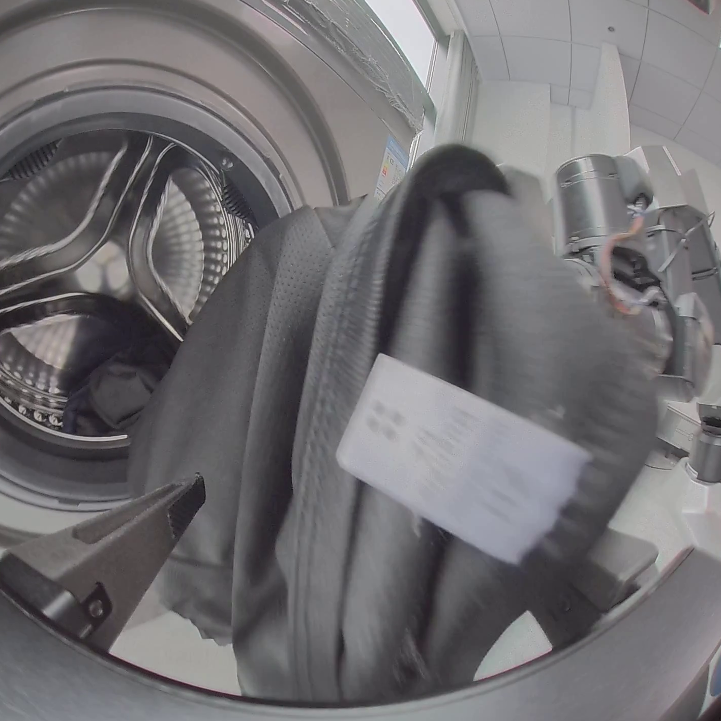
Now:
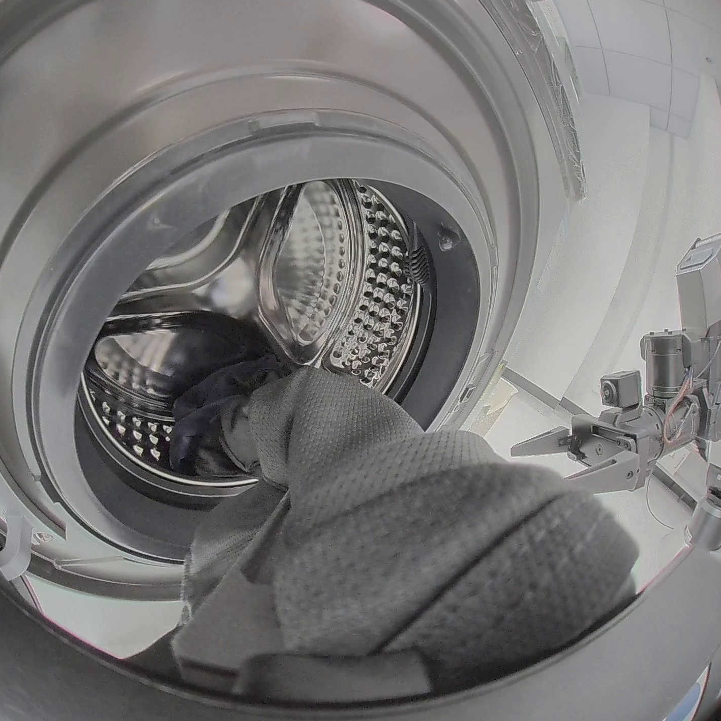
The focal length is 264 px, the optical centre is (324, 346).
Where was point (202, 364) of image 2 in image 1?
[93, 355]
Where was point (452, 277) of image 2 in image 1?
[253, 198]
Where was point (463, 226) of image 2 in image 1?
[216, 137]
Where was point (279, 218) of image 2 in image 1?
[148, 203]
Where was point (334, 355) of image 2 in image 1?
hidden
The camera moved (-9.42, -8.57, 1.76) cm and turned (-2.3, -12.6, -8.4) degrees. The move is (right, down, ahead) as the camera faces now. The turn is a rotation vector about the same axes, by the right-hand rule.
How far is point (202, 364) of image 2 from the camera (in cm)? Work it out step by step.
Same point in image 1: (93, 355)
Lens distortion: too large to triangulate
Depth by eye ≈ 41.4 cm
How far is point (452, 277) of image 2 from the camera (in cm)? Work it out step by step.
Same point in image 1: (253, 198)
Lens distortion: too large to triangulate
Depth by eye ≈ 18.6 cm
